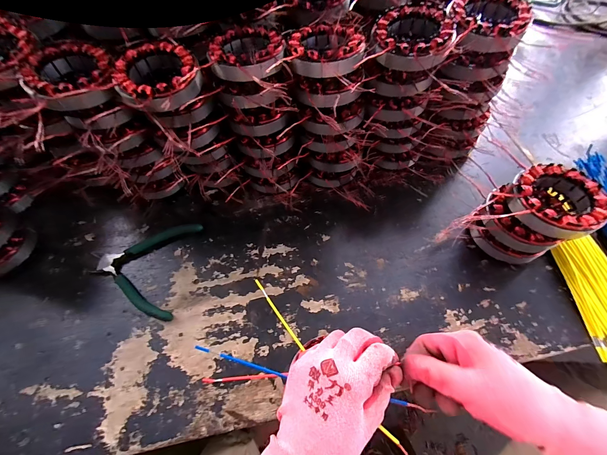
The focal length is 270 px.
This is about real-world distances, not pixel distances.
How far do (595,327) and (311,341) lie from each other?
318 mm

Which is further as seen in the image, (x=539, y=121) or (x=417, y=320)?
(x=539, y=121)

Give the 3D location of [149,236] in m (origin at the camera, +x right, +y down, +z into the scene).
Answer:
(-0.227, 0.013, 0.396)

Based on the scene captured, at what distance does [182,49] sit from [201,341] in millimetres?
330

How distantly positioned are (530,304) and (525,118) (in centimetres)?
33.8

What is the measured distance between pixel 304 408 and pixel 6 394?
332 millimetres

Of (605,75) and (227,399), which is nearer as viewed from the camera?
(227,399)

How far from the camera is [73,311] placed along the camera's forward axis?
338 millimetres

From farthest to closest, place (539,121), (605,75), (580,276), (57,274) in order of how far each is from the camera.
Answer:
(605,75)
(539,121)
(57,274)
(580,276)

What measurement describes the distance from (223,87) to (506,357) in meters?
0.383

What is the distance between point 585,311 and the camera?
309 mm

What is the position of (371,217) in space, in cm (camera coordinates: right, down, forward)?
(10.0, -1.5, 39.7)

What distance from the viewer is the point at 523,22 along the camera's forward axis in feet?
0.934

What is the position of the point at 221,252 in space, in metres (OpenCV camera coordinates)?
(-0.116, 0.035, 0.378)

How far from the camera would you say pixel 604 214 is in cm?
27.2

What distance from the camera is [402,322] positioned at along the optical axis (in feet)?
1.041

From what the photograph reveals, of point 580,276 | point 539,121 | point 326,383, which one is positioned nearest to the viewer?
point 326,383

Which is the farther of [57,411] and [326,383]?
[57,411]

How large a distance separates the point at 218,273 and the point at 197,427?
0.166 metres

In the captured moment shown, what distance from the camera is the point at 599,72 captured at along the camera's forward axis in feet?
1.792

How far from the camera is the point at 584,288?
315 mm

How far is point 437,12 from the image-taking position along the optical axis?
30.2 cm

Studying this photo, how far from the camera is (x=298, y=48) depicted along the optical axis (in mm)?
289
